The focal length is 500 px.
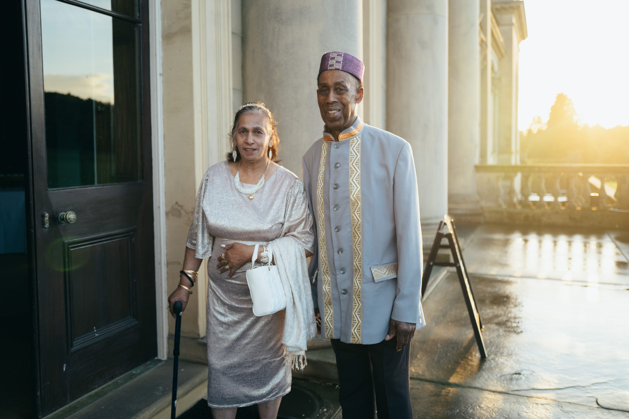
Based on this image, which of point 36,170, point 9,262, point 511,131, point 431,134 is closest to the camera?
point 36,170

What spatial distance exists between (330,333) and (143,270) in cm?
171

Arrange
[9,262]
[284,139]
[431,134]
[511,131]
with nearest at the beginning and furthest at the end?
[284,139] < [9,262] < [431,134] < [511,131]

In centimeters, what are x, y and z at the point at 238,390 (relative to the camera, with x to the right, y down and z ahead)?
(-37, 89, 243)

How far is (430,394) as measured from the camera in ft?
10.7

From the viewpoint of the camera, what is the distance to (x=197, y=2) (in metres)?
3.35

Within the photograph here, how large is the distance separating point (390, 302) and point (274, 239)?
0.63m

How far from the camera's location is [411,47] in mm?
6727

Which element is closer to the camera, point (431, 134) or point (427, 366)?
point (427, 366)

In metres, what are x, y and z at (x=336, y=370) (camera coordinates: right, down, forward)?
(0.16, 1.15, 3.53)

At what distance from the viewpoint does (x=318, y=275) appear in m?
2.39

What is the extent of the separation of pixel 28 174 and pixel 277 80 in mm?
1730

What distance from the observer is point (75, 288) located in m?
2.93

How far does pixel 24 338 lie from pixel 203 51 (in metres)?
2.90

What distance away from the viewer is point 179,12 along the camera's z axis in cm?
334

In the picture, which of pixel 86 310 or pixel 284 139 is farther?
pixel 284 139

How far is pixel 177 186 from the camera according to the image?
11.4ft

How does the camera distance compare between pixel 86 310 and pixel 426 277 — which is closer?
pixel 86 310

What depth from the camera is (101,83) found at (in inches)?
124

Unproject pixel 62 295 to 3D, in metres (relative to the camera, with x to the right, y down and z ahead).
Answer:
(-1.44, 0.49, 2.84)

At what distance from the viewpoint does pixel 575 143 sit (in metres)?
37.2

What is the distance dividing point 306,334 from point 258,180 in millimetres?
761

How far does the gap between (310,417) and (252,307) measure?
1094 mm
